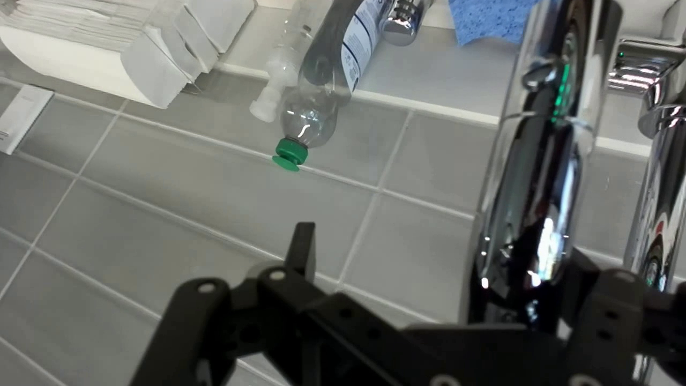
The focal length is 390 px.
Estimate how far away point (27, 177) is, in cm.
55.7
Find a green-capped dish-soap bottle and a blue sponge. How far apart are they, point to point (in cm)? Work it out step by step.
Green-capped dish-soap bottle: pixel (346, 38), depth ≈ 37.7 cm
Blue sponge: pixel (486, 17), depth ≈ 38.9 cm
Offset in the image plane ≈ 14.1 cm
Depth offset = 38.9 - 37.7 = 1.2 cm
Total distance = sqrt(offset in the image plane^2 + depth offset^2) = sqrt(14.1^2 + 1.2^2) = 14.2 cm
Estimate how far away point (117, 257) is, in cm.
46.5
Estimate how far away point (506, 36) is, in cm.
40.0
